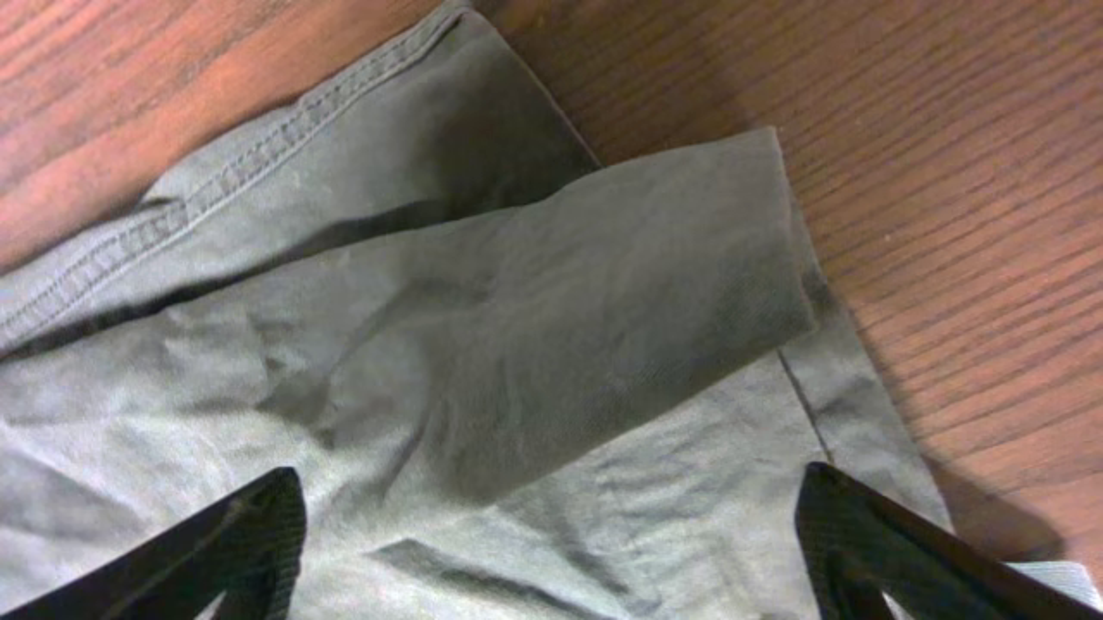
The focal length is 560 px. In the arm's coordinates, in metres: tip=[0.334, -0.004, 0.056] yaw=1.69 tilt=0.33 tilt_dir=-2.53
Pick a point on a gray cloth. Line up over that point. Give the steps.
Gray cloth: pixel (548, 379)
Where the gripper would land: (581, 407)
Error right in the picture ≈ -0.009 m
Error up in the picture ≈ 0.006 m
Picture right, in the arm's axes = (cos(yaw), sin(yaw)) = (cos(1.69), sin(1.69)) = (-0.119, 0.993)
Picture up, in the arm's axes = (-sin(yaw), cos(yaw)) = (-0.993, -0.119)
Move = error right × picture right + error up × picture up = -0.009 × (-0.119, 0.993) + 0.006 × (-0.993, -0.119) = (-0.005, -0.010) m
Target = tip + move = (0.334, -0.004) + (-0.005, -0.010) = (0.329, -0.014) m
Distance to move = √((-0.005)² + (-0.010)²) = 0.011 m
Lined up already (within 0.02 m)? 0.011 < 0.02, so yes
